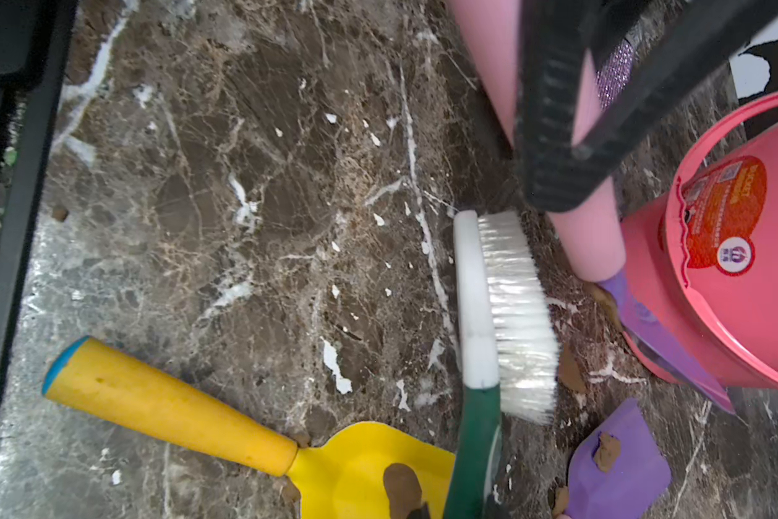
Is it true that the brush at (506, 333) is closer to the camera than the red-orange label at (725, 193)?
Yes.
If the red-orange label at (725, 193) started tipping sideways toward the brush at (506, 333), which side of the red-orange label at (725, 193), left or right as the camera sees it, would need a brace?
Left.
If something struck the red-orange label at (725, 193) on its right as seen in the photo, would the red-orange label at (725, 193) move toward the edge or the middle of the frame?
The middle.
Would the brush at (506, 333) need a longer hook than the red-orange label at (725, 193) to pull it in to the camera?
No.
